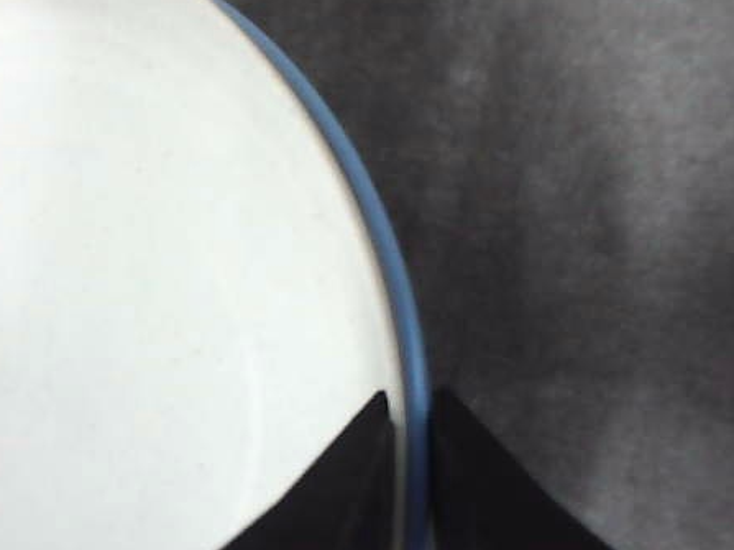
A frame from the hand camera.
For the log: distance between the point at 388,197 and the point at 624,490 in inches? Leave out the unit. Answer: 3.7
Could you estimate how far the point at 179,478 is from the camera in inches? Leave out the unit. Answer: 6.2
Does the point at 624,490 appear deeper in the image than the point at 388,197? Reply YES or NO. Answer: NO
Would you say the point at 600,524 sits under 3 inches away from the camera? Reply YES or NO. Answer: NO
